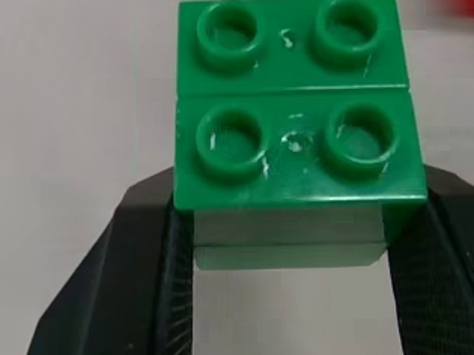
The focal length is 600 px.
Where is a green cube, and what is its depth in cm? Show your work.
Location: (298, 149)
Edge pixels: (176, 133), (415, 128)
Apparent size = √((415 - 176)² + (133 - 128)²) = 239 px
True size ≈ 3.2 cm
Depth = focal length × true size / apparent size = 600 × 3.2 / 239 = 8.0 cm
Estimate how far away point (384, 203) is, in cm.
7.7
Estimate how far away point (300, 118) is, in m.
0.08
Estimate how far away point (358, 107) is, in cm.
8.0
